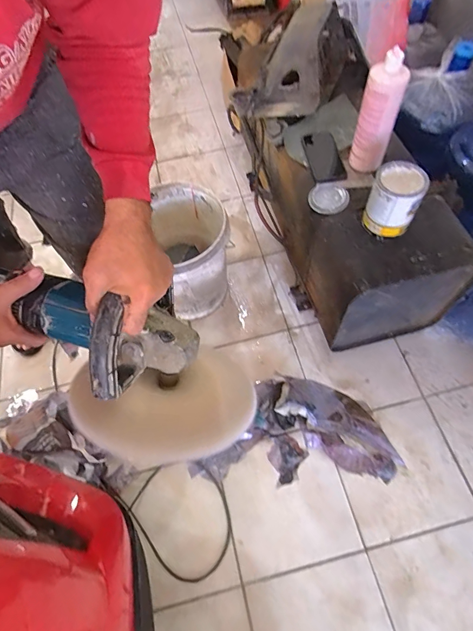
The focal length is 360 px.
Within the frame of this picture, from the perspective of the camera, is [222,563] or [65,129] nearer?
[65,129]

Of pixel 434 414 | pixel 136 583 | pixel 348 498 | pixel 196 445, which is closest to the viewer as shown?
pixel 196 445

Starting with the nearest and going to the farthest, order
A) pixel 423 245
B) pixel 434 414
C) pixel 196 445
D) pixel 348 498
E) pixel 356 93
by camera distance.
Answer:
pixel 196 445, pixel 423 245, pixel 348 498, pixel 434 414, pixel 356 93

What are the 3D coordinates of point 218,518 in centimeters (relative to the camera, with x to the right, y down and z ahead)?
(-4.4, 50.8, 91.2)

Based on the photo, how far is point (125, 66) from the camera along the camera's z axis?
394mm

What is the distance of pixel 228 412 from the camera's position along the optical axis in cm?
50.4

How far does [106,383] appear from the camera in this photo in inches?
15.62

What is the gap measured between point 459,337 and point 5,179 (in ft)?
3.70

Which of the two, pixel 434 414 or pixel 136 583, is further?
pixel 434 414

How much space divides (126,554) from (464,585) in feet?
2.48

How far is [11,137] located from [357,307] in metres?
0.72

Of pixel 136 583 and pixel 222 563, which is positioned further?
pixel 222 563

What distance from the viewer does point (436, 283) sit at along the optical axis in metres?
0.83

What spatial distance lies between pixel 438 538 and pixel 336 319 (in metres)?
0.57

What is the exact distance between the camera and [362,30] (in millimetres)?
1149

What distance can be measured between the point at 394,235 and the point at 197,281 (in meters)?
0.50

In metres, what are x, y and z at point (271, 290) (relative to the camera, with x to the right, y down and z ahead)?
(0.116, -0.082, 1.210)

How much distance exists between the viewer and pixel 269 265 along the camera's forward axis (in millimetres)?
1254

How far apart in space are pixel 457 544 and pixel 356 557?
237mm

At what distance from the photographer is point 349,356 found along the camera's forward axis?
1.08 meters

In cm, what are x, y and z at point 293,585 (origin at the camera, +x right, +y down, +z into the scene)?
(13.0, 62.2, 84.0)

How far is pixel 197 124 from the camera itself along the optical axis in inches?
63.65

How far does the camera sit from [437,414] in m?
1.00
